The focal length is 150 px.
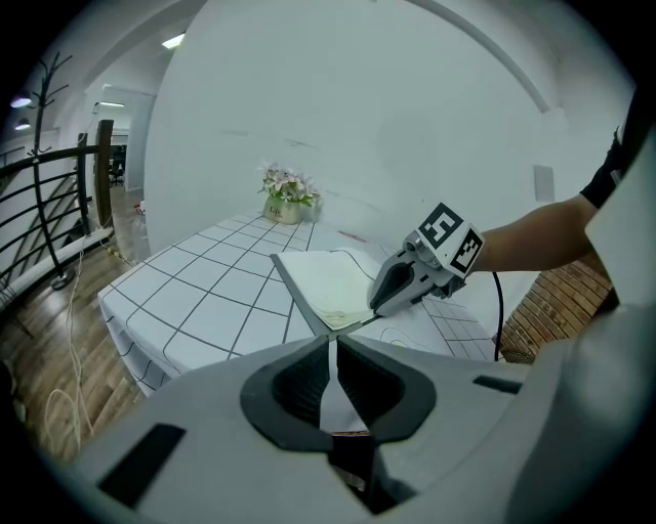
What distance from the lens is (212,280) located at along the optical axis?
20.1 cm

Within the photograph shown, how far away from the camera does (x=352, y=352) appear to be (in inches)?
3.33

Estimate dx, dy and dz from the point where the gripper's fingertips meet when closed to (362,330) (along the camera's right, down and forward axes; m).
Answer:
(0.042, 0.053, 0.112)

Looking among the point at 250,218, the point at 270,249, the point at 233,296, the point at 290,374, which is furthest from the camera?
the point at 250,218

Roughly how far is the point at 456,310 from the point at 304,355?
1.659ft

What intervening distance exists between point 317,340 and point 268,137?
734 mm

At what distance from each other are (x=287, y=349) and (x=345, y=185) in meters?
0.632

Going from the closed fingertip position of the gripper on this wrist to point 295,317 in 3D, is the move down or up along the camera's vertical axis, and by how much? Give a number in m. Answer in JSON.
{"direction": "down", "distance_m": 0.026}

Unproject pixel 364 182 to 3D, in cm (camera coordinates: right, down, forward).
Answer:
(14.3, -32.0, 58.6)

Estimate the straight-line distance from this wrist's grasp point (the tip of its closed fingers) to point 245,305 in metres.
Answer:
0.146

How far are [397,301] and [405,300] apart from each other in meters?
0.013

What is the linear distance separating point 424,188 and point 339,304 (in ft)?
2.119

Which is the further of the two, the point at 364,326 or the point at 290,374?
the point at 364,326

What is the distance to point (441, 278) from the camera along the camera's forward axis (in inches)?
7.28

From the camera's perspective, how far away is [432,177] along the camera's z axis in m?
0.557

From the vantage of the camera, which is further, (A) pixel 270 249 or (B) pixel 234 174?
(B) pixel 234 174

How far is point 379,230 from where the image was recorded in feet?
2.183

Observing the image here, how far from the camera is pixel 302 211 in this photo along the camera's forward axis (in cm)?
64.0

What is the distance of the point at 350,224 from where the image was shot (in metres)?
0.660

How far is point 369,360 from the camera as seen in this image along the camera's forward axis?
0.071 metres

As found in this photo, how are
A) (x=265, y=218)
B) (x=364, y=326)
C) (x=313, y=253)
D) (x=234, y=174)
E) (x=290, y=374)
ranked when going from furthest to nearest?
(x=234, y=174)
(x=265, y=218)
(x=313, y=253)
(x=364, y=326)
(x=290, y=374)

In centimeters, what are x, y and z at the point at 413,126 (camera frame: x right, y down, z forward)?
(34.4, -55.2, 46.8)

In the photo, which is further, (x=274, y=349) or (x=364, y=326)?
(x=364, y=326)

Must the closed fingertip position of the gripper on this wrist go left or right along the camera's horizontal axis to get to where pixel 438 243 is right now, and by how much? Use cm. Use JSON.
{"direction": "right", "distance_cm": 13.4}

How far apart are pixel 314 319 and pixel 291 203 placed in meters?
0.398

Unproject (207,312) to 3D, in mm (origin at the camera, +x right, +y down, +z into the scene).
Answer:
(-150, 65, 157)

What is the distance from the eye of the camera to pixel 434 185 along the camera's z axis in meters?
0.571
